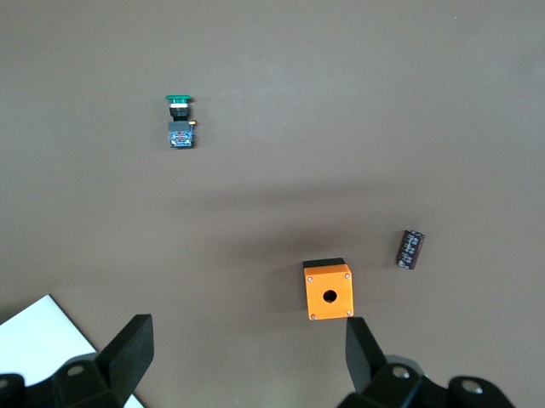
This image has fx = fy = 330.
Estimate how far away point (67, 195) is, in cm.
55.3
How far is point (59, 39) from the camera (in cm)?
50.1
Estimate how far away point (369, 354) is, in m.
0.116
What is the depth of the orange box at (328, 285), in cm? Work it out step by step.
Physical size ≈ 9.6 cm
Edge pixels: (326, 259), (332, 318)
Size in pixels = √((332 − 326)² + (318 − 259)²) = 59 px
Distance from the camera = focal length × physical size / size in pixels = 330 × 9.6 / 59 = 53.7 cm
